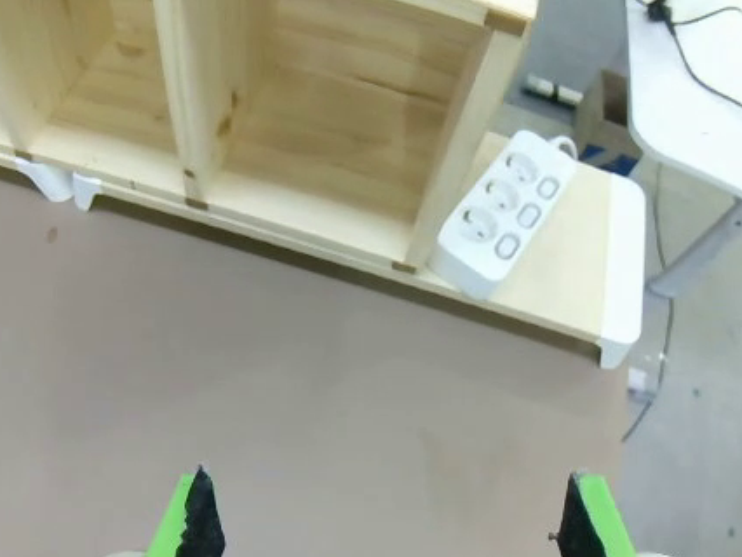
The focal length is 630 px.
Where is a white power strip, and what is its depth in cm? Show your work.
Location: (486, 234)
Opposite edges: (475, 188), (536, 230)
Size in the image = √((536 - 475)² + (230 - 188)²) = 74 px
True size ≈ 6.9 cm
Depth = focal length · true size / size in the image = 630 · 6.9 / 74 = 58.7 cm
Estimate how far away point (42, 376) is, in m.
0.52
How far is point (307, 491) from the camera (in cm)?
51.2
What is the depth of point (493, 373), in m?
0.58
